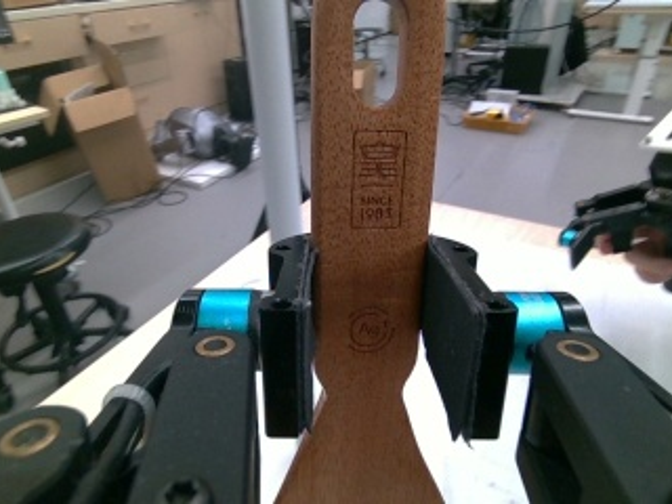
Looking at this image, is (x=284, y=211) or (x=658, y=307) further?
(x=658, y=307)

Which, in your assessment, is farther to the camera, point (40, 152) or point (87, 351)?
point (40, 152)

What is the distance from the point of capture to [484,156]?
8.475 ft

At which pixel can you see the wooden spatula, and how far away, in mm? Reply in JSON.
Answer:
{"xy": [368, 261], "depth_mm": 97}

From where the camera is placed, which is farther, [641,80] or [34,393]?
[641,80]

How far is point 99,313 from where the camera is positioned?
56.45 inches

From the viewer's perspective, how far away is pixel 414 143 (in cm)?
9.2

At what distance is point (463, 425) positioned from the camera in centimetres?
7.9

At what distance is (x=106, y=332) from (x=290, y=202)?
1.249 meters

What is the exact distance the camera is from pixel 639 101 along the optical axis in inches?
120.34

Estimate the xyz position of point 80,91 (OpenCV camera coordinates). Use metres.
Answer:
(-1.267, -0.799, 2.201)

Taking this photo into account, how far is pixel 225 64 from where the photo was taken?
3.144 m

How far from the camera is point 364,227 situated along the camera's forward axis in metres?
0.095

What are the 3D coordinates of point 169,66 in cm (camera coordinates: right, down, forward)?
(-107.2, -119.5, 287.2)

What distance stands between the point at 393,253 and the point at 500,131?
3133 mm

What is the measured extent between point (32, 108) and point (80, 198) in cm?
101.2

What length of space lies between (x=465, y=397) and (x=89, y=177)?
2.889 metres

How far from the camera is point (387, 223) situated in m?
0.095
